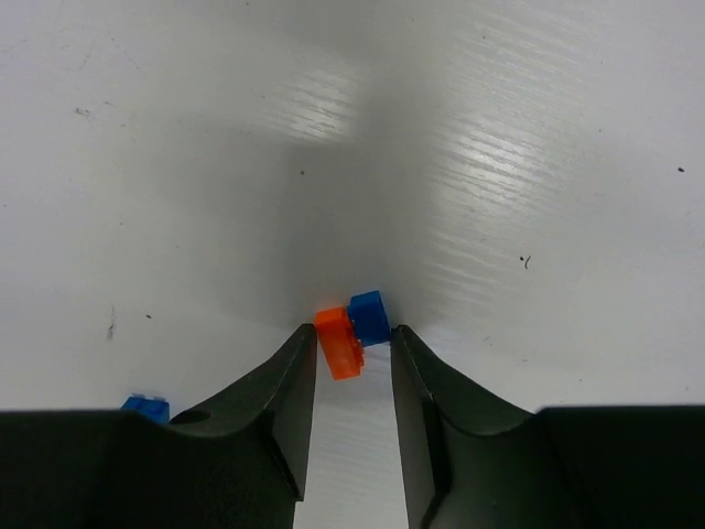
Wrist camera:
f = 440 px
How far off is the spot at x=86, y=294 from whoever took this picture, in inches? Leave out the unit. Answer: 5.8
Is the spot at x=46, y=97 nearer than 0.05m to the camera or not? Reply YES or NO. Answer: NO
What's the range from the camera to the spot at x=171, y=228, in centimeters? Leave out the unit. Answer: 13.7
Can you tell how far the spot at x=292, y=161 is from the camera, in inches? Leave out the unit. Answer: 5.0
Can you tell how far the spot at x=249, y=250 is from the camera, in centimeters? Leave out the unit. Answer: 13.9
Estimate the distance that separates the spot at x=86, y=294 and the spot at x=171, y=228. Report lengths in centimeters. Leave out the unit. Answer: 4.2
